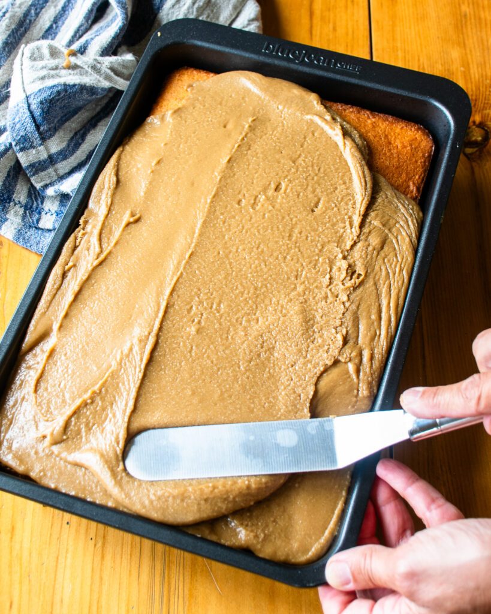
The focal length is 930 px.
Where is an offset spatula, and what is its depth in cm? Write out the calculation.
Position in the image: (274, 444)
Endpoints: (124, 461), (481, 419)
Span in the image = sqrt((481 - 124)^2 + (461 - 419)^2) = 359 px
Physical span ≈ 24.5 cm
Depth = focal length * physical span / span in the image = 930 * 24.5 / 359 = 63.5 cm
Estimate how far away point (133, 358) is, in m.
0.65
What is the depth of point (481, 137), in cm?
83.2
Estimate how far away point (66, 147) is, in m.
0.78
